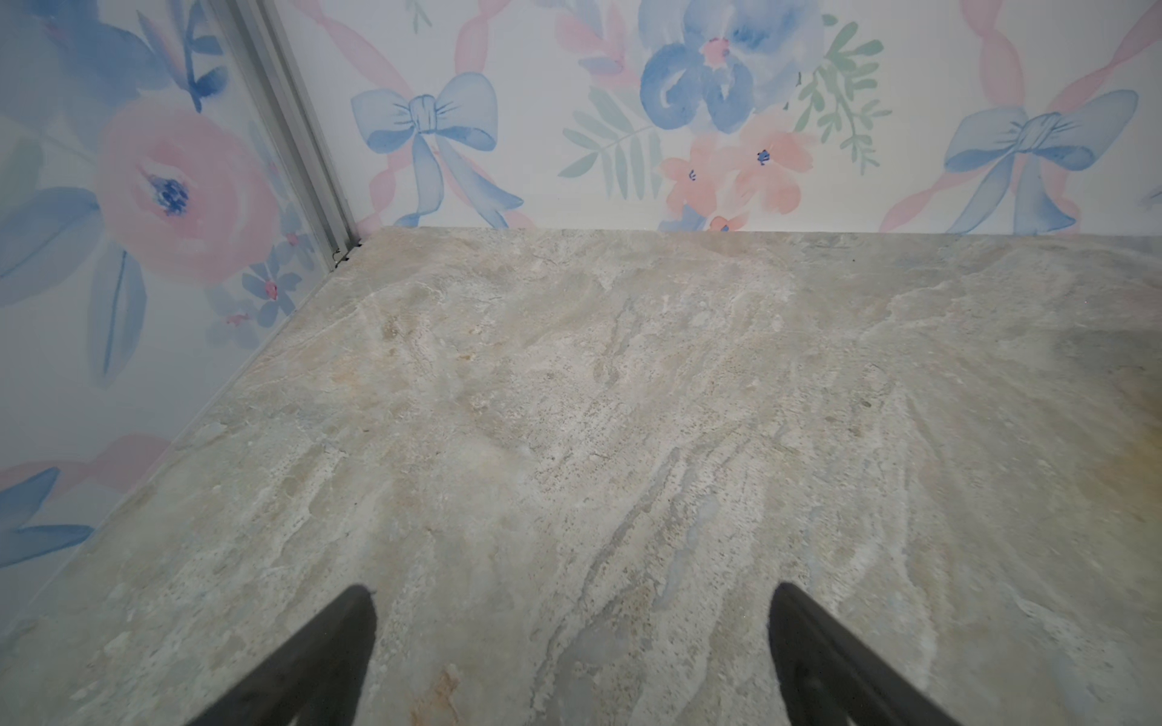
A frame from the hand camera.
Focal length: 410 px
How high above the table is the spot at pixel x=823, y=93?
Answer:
about 10.7 cm
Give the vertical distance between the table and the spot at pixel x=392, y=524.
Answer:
about 0.0 cm
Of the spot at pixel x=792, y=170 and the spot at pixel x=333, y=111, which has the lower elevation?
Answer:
the spot at pixel x=792, y=170
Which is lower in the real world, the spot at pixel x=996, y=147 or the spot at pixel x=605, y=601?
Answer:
the spot at pixel x=605, y=601
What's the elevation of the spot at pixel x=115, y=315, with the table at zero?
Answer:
about 4.4 cm
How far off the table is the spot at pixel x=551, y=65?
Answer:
about 13.2 cm
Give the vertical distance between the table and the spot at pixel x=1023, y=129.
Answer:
about 7.6 cm
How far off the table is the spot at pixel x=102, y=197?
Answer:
about 10.1 cm
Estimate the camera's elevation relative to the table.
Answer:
about 18.9 cm
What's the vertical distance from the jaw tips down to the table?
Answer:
about 8.8 cm
